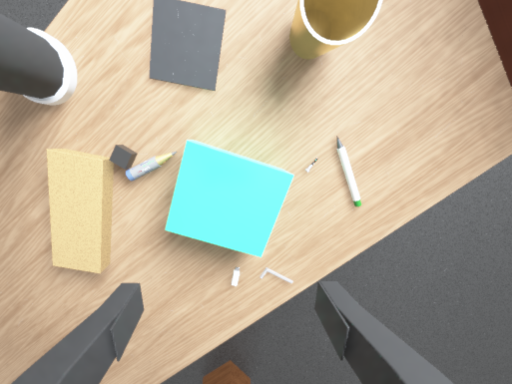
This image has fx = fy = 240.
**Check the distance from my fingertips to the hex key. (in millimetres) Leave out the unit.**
348

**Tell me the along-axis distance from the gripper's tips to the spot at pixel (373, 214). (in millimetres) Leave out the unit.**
300

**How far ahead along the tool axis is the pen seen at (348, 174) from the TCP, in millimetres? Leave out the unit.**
289

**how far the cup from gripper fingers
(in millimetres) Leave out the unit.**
395

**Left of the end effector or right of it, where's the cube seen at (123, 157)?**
left

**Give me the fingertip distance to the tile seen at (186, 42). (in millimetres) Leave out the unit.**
364

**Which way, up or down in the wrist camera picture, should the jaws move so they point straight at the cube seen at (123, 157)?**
up

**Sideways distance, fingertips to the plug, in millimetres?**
right 15

